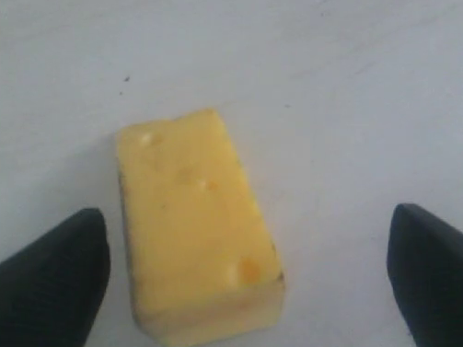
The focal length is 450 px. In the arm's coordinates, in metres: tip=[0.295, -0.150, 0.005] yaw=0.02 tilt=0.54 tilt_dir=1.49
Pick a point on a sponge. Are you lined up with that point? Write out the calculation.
Sponge: at (198, 228)
Spot straight below the gripper: (255, 273)
Offset right in the image ~ -0.015 m
Offset up in the image ~ 0.011 m
Image right, in the arm's axes = (cos(yaw), sin(yaw)) = (cos(0.02), sin(0.02)) = (1.000, 0.020)
Image up, in the arm's axes = (-sin(yaw), cos(yaw)) = (-0.020, 1.000)
Move = offset right * image right + offset up * image up = -0.015 * (1.000, 0.020) + 0.011 * (-0.020, 1.000) = (-0.015, 0.011) m
New position = tip + move = (0.295, -0.150) + (-0.015, 0.011) = (0.280, -0.139) m
Distance to move = sqrt((-0.015)**2 + 0.011**2) = 0.019 m
Lined up (within 0.02 m)? 0.019 < 0.02, so yes
